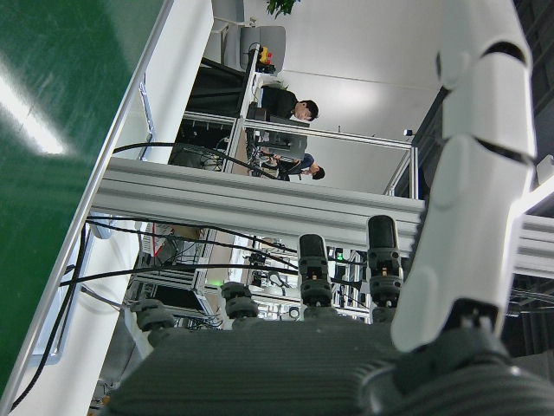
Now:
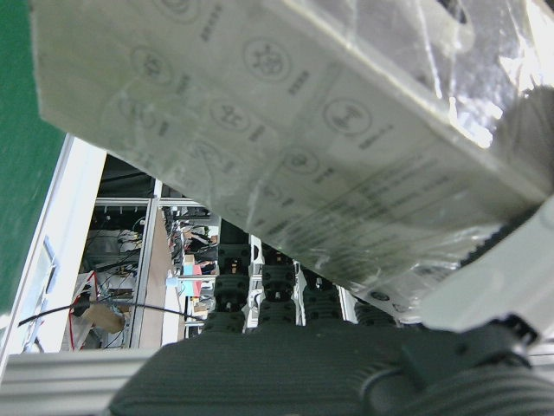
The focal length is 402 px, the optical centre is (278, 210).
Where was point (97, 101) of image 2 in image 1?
out of view
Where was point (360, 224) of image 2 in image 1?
out of view
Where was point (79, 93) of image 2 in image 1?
out of view
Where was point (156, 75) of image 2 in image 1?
out of view
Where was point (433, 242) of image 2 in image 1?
out of view
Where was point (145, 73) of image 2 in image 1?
out of view
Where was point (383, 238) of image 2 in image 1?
out of view
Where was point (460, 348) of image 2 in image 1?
on the gripper
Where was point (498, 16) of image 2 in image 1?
out of view
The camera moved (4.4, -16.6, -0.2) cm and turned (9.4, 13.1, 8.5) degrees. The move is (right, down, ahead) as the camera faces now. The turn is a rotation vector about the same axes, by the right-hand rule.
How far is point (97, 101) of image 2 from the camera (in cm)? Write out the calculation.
Same point in image 1: out of view, so can't triangulate
Depth ≈ 12.4 cm
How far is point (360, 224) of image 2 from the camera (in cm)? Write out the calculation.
Same point in image 1: out of view, so can't triangulate
Depth ≈ 13.2 cm
